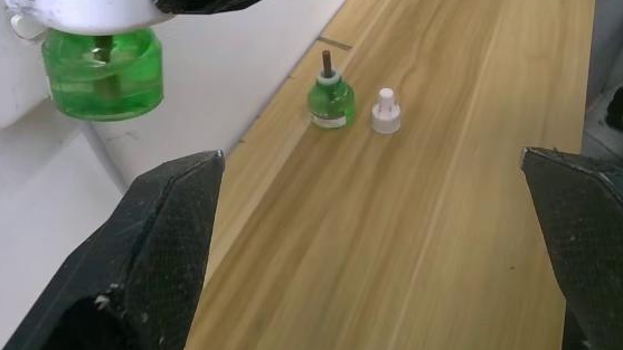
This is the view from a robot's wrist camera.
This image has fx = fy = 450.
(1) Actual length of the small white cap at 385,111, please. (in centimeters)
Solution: Approximately 4.4 centimeters.
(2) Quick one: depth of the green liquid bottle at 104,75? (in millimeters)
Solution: 159 millimeters or so.
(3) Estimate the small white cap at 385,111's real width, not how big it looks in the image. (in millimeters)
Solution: Close to 26 millimeters.
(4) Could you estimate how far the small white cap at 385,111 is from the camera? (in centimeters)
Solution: Looks like 41.0 centimeters.
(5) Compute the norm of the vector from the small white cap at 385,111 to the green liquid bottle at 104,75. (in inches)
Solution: Roughly 11.1 inches in a straight line.
